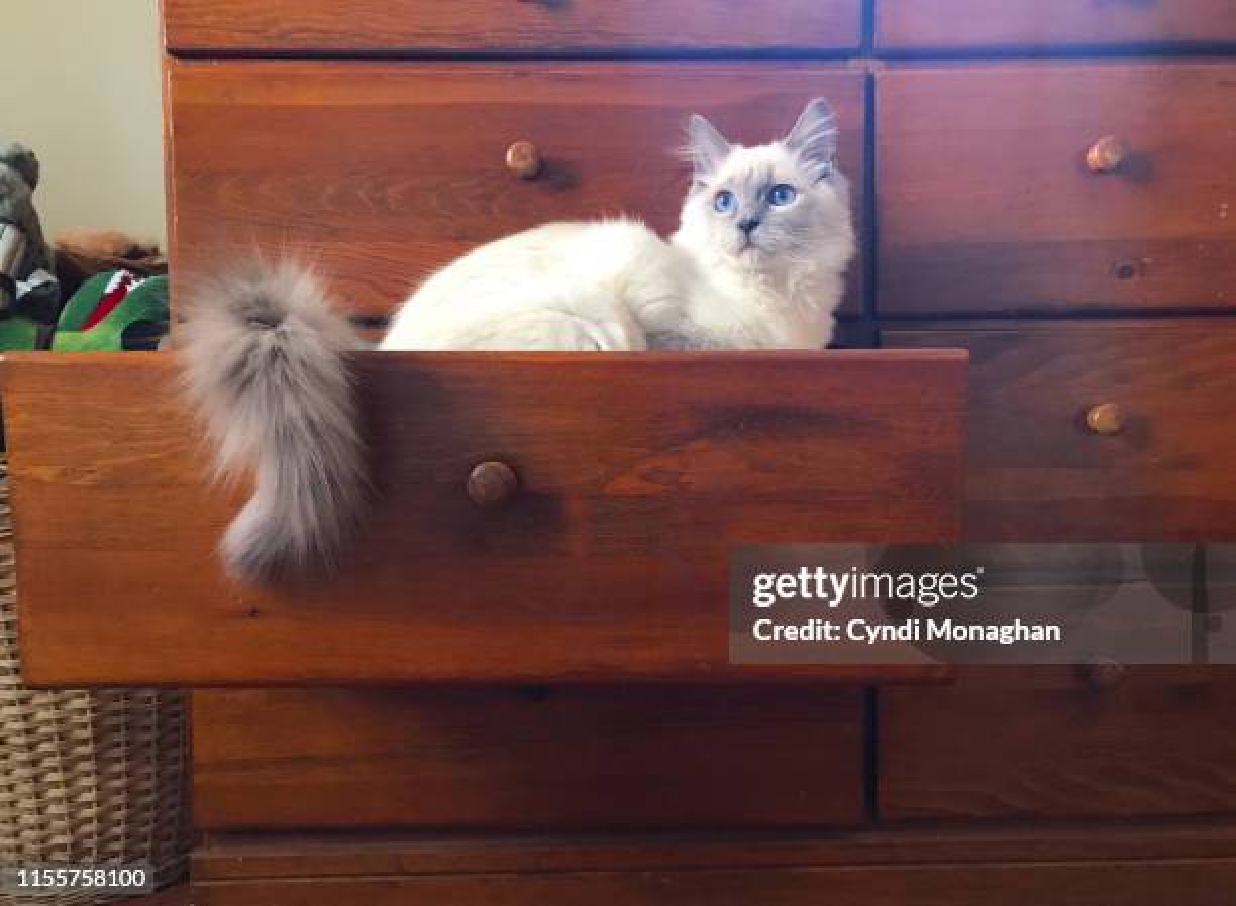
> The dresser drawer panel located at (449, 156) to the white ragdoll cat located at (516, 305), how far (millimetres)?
I get 221 mm.
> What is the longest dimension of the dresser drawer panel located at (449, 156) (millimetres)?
It's about 678 mm long.
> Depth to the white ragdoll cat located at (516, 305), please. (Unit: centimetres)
Close to 125.7 cm.
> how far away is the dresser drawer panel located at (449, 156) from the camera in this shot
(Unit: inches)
Around 54.6 in.
